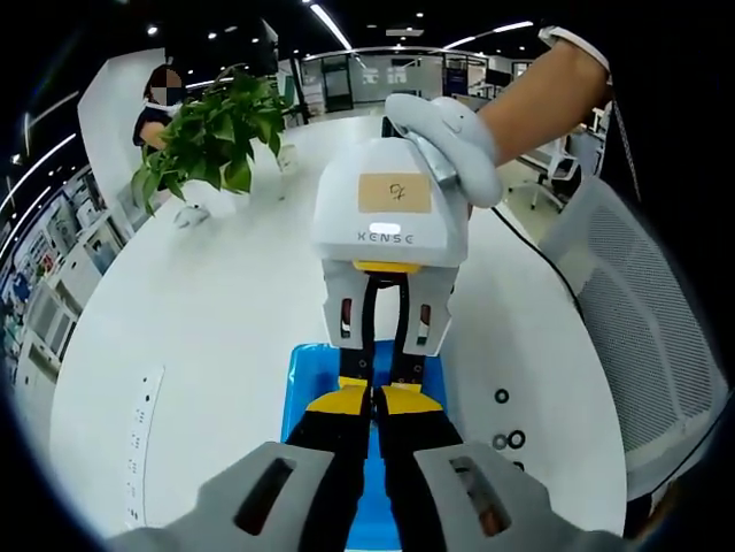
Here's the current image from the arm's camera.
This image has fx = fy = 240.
1. Give me the depth of pixel (480, 178).
3.3in
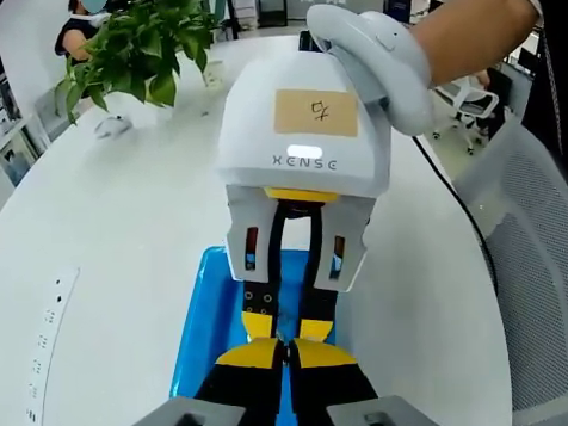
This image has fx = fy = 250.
2. Give me the depth of pixel (211, 198).
13.8in
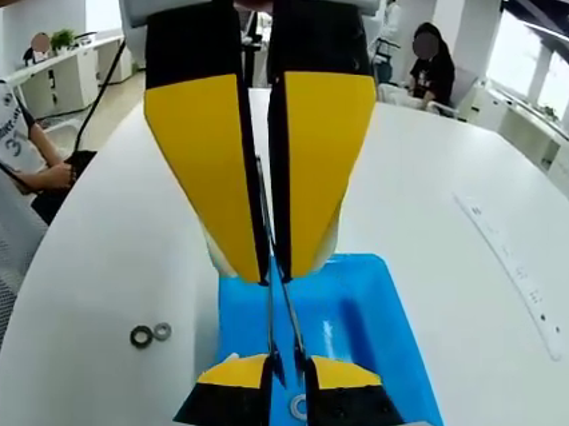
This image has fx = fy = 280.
3. Give me the depth of pixel (140, 226).
10.7in
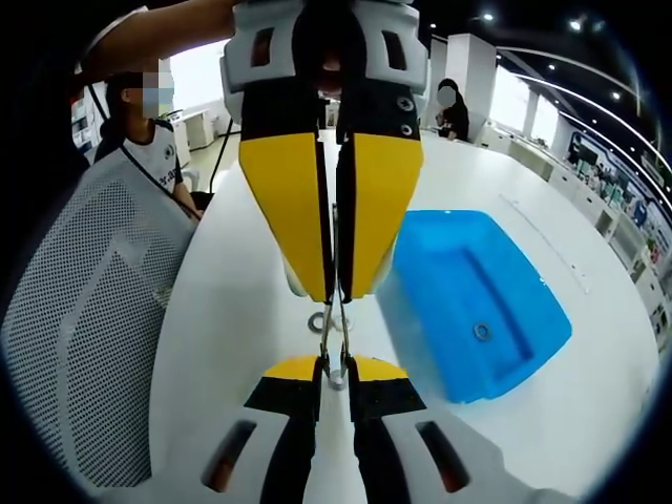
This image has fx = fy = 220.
4. Give me the depth of pixel (182, 167).
98.3in
